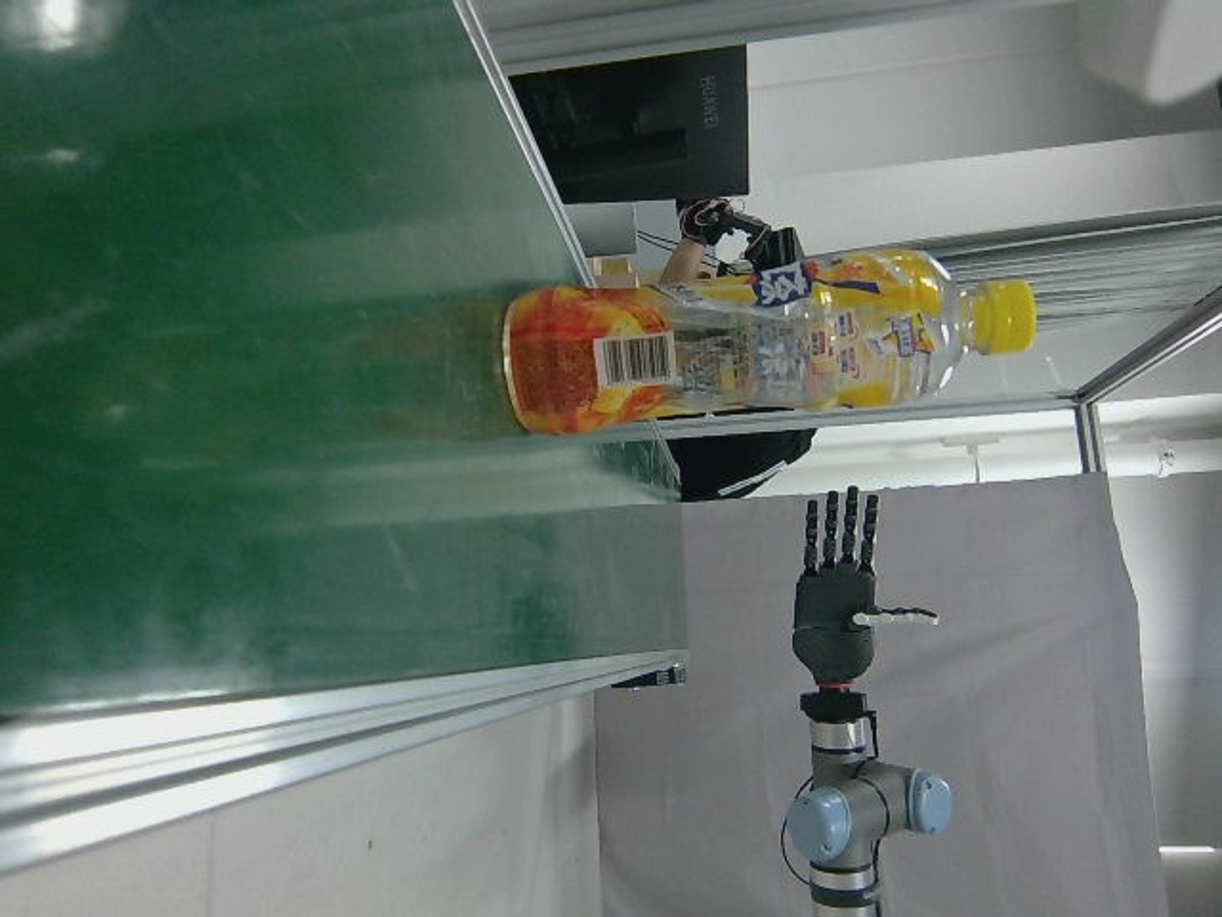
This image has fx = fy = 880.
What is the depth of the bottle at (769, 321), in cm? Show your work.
True span ≈ 6.4 cm
Endpoints: (765, 271), (776, 406)
Apparent span = √((776 − 765)² + (406 − 271)²) = 135 px
Distance from the camera = focal length × true span / apparent span = 880 × 6.4 / 135 = 41.7 cm
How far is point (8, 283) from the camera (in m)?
0.143
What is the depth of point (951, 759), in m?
1.515
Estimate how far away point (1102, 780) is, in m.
1.474
